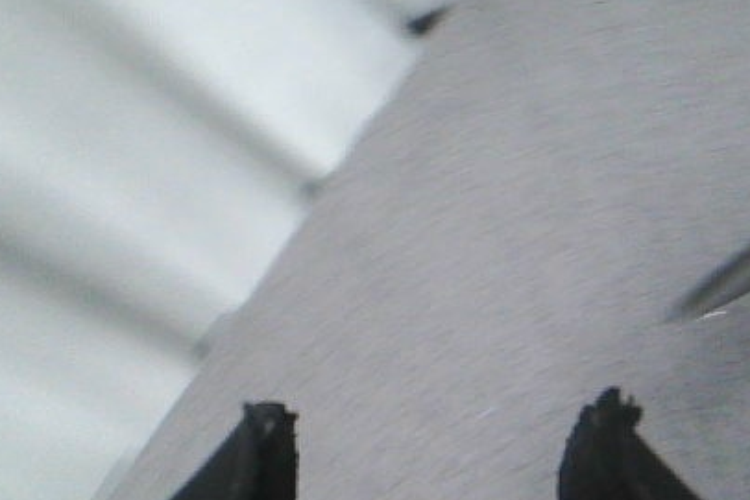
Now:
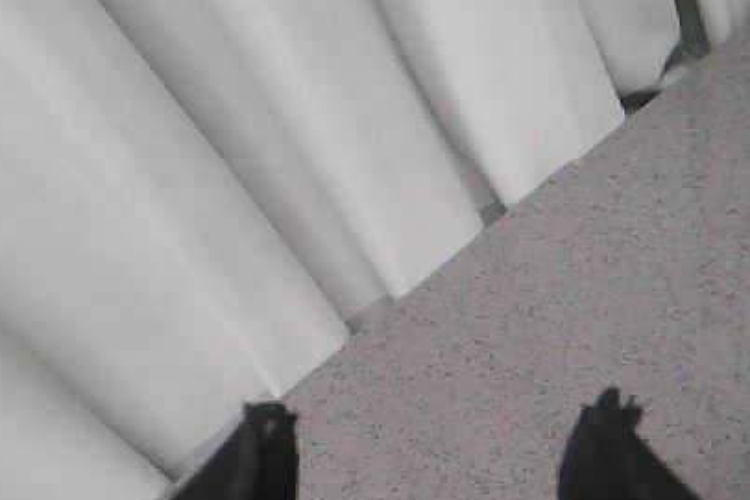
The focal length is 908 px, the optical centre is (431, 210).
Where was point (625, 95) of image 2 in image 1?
[411, 21]
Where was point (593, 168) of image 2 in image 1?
[398, 116]
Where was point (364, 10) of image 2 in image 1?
[60, 34]
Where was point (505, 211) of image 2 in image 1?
[319, 190]
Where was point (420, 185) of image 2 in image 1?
[208, 200]
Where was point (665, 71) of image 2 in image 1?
out of view
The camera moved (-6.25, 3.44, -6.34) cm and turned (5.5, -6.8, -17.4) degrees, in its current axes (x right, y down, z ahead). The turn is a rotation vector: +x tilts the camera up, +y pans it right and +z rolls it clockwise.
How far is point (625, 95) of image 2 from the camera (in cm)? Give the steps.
Match in image 1: (411, 21)
Lens distortion: small
With the camera's turn undone = (411, 21) rotated by (-5.5, 6.8, 17.4) degrees = (561, 127)
Disparity in x = 561 − 625 = -64 px
Pixels from centre = 561 − 431 = 130 px
Depth = (focal length × move right − pixels from centre × move ahead) / disparity = (908 × (-6.25) − 130 × (-6.34)) / (-64) = (-5675 − (-824.2)) / (-64) = -4850.8 / (-64) = 75.8 cm
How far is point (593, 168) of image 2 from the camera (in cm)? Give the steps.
Match in image 1: (398, 116)
Lens distortion: small
With the camera's turn undone = (398, 116) rotated by (-5.5, 6.8, 17.4) degrees = (521, 213)
Disparity in x = 521 − 593 = -72 px
Pixels from centre = 521 − 431 = 90 px
Depth = (focal length × move right − pixels from centre × move ahead) / disparity = (908 × (-6.25) − 90 × (-6.34)) / (-72) = (-5675 − (-570.6)) / (-72) = -5104.4 / (-72) = 70.9 cm
